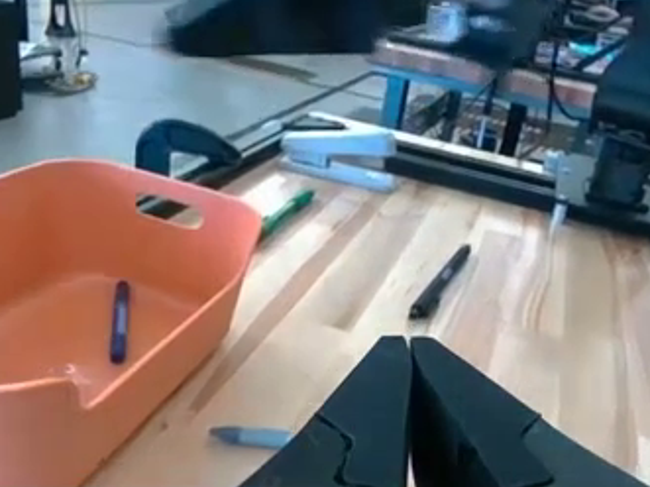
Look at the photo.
> Give the 3D distance separating the point at (50, 436) and the point at (415, 191).
[a] 90.6 inches [b] 54.4 inches [c] 32.7 inches [d] 19.6 inches
d
> What's the camera depth reading for the point at (415, 191)?
[a] 7.2 inches [b] 11.1 inches [c] 17.2 inches [d] 26.5 inches
d
> Between the point at (635, 73) and the point at (50, 436), which is at greater depth?
[a] the point at (635, 73) [b] the point at (50, 436)
a
> Please identify which of the point at (126, 472) and the point at (391, 281) is nearest the camera.
[a] the point at (391, 281) [b] the point at (126, 472)
b
